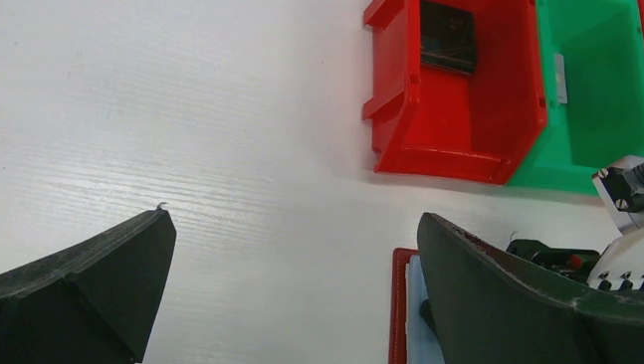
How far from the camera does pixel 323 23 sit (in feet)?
1.22

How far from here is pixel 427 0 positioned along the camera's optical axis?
387mm

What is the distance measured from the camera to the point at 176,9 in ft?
1.09

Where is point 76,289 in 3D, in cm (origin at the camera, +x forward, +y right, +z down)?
(8.7, -5.1, 2.2)

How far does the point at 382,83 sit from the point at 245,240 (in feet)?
0.54

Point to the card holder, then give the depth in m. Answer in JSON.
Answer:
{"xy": [405, 326], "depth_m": 0.342}

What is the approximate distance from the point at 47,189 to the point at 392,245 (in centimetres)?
25.6

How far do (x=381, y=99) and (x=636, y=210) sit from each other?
0.17 metres

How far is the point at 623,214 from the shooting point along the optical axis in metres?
0.24

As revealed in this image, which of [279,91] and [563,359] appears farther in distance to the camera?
[279,91]

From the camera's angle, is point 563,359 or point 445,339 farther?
point 445,339

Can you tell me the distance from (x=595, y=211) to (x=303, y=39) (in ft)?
1.10

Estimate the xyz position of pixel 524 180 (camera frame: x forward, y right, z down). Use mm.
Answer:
(370, 170, -1)

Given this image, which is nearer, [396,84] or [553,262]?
[553,262]

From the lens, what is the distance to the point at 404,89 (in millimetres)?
298

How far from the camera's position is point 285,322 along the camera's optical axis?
31.6 centimetres

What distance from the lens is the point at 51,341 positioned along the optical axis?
0.262 feet

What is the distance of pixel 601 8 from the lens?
0.40m
